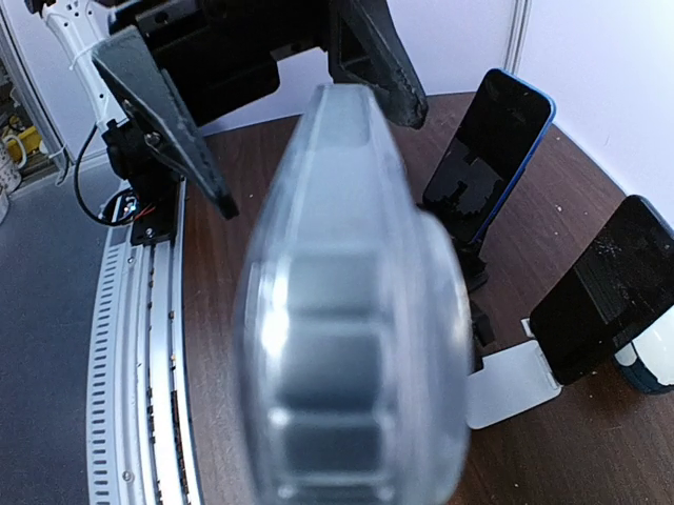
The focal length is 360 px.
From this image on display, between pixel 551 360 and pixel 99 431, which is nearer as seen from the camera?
pixel 551 360

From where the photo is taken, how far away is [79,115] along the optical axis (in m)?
0.530

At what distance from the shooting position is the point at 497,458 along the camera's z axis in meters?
0.265

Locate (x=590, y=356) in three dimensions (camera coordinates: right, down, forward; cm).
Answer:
(17.9, 7.7, 20.8)

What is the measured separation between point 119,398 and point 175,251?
0.202 m

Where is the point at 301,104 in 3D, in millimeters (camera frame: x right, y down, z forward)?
(-78, -279, 646)

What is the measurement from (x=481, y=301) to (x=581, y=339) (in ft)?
0.519

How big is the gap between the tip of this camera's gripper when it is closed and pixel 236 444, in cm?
25.0

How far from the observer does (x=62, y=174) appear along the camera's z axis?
56.6 centimetres

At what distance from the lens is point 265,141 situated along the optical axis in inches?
23.02

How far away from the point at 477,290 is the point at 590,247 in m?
0.181

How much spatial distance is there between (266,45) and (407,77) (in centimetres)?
7.1

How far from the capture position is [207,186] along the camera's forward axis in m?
0.097

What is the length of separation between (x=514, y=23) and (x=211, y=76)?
31.28 inches

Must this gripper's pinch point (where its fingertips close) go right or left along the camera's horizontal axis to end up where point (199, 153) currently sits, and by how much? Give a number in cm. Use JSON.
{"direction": "left", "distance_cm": 4.3}

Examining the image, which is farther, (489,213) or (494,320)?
(494,320)

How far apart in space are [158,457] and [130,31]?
345 mm

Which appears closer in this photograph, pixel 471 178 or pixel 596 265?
pixel 596 265

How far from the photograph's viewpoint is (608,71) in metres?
0.462

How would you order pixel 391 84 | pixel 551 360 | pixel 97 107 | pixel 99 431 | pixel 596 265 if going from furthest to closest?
pixel 97 107 > pixel 99 431 > pixel 551 360 > pixel 596 265 > pixel 391 84

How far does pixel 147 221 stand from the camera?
45.5 cm

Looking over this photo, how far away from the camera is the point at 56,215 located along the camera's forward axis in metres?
0.495

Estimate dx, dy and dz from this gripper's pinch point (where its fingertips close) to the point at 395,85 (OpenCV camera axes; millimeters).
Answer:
(18, -114, 28)

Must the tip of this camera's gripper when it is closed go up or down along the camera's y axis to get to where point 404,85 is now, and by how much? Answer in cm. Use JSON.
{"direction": "up", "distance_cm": 11.2}

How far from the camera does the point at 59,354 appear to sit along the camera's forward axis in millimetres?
334

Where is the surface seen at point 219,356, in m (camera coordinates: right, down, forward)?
(-0.127, 0.110, 0.344)

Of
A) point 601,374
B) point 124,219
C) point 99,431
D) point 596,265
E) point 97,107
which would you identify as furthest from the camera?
point 124,219
